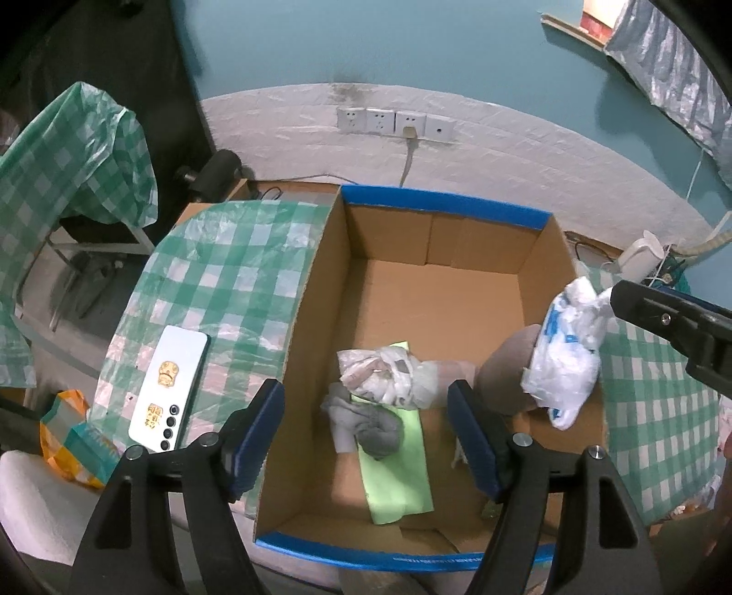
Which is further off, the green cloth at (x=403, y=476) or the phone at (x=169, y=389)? The phone.
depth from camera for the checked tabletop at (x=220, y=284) Roughly 0.346 m.
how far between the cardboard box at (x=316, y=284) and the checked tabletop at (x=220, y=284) Roughly 0.202 m.
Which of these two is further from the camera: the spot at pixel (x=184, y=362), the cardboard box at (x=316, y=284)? The spot at pixel (x=184, y=362).
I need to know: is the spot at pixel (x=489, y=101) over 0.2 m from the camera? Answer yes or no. Yes.
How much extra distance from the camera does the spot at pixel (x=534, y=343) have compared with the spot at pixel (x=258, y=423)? Roughly 0.093 m.
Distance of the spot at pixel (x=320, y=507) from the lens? Roughly 0.209 m.
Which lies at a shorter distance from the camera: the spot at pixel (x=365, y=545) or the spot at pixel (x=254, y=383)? The spot at pixel (x=365, y=545).
